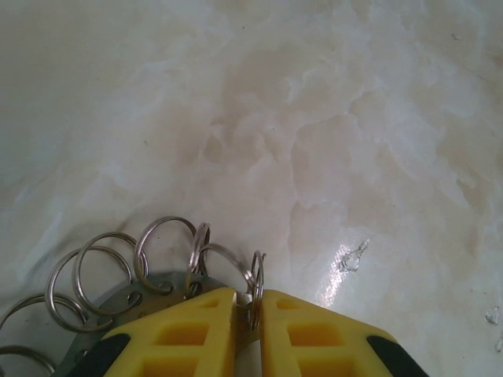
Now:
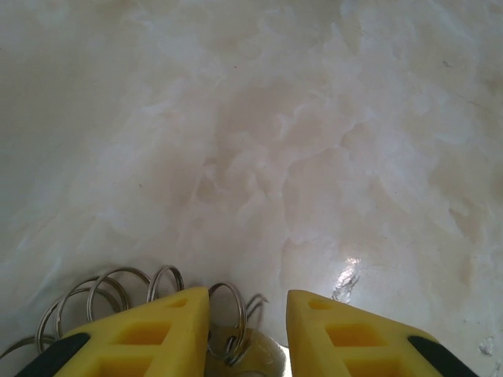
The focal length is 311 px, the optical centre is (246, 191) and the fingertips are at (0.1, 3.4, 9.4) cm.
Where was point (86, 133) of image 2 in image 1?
[87, 86]
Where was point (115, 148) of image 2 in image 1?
[118, 103]
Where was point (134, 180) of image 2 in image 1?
[138, 136]
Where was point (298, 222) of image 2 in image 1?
[307, 186]
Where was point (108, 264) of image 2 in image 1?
[112, 221]
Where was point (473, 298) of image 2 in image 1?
[479, 268]
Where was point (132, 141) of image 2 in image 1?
[136, 97]
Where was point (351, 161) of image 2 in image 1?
[360, 128]
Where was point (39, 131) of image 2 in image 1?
[38, 82]
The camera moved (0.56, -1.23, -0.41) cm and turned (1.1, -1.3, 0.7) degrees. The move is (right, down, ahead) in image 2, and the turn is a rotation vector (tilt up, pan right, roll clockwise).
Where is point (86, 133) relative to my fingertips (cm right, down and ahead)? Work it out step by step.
Match in image 1: (87, 86)
Lens distortion: small
With the camera's turn undone = (87, 86) rotated by (-1.1, 1.3, -0.7) degrees = (96, 96)
Shift in y = 96 − 133 = -37 px
Pixels from centre = 96 − 191 = -95 px
Depth = (focal length × move down − pixels from centre × move ahead) ÷ shift = (311 × (-1.23) − (-95) × (-0.41)) ÷ (-37) = (-382.53 − 38.95) ÷ (-37) = -421.48 ÷ (-37) = 11.4 cm
Right of the camera = (x − centre x) × depth ÷ focal length = (86 − 246) × 11.4 ÷ 311 = -5.9 cm
Down from the camera = (y − centre y) × depth ÷ focal length = (133 − 191) × 11.4 ÷ 311 = -2.1 cm
From the fingertips = (right, down, depth) − fingertips = (-5.9, -2.1, 11.4) − (0.1, 3.4, 9.4) = (-6.0, -5.5, 2.0) cm
If I closed now, would that point be between the fingertips? no
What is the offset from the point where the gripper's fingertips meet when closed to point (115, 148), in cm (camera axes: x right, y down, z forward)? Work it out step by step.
Match in image 1: (118, 103)
Lens distortion: small
With the camera's turn undone = (118, 103) rotated by (-1.1, 1.3, -0.7) degrees = (126, 112)
Shift in y = 112 − 148 = -36 px
Pixels from centre = 112 − 191 = -79 px
Depth = (focal length × move down − pixels from centre × move ahead) ÷ shift = (311 × (-1.23) − (-79) × (-0.41)) ÷ (-36) = (-382.53 − 32.39) ÷ (-36) = -414.92 ÷ (-36) = 11.5 cm
Right of the camera = (x − centre x) × depth ÷ focal length = (115 − 246) × 11.5 ÷ 311 = -4.8 cm
Down from the camera = (y − centre y) × depth ÷ focal length = (148 − 191) × 11.5 ÷ 311 = -1.6 cm
From the fingertips = (right, down, depth) − fingertips = (-4.8, -1.6, 11.5) − (0.1, 3.4, 9.4) = (-4.9, -5.0, 2.1) cm
If I closed now, would that point be between the fingertips? no
